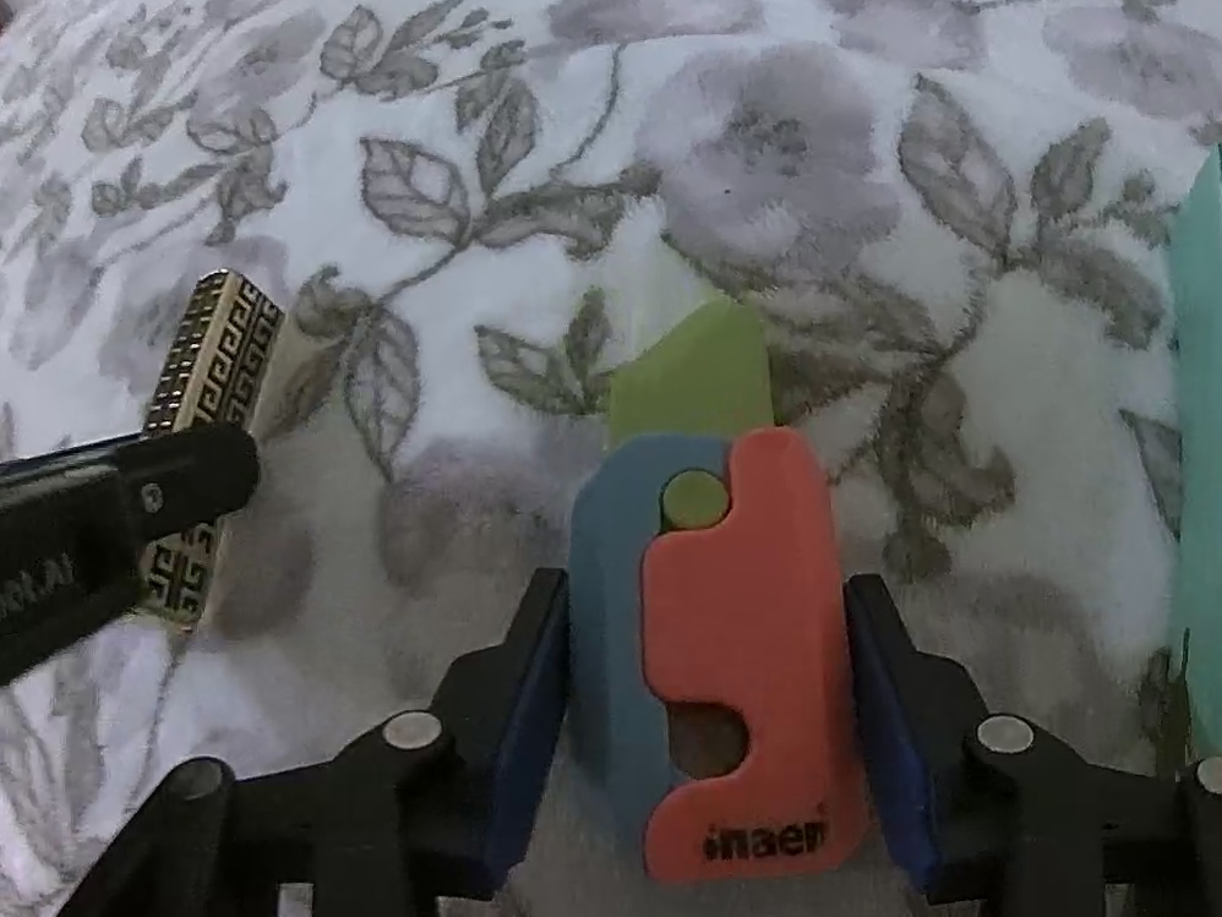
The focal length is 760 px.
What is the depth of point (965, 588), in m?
0.126
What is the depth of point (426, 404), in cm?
15.6
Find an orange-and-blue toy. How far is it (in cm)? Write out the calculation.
Location: (702, 538)
Opposite edges: (572, 611), (840, 580)
Size in the image = √((840 - 572)² + (611 - 580)²) = 270 px
Actual size ≈ 4.0 cm
Distance = focal length · actual size / size in the image = 760 · 4.0 / 270 = 11.3 cm
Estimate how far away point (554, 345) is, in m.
0.159
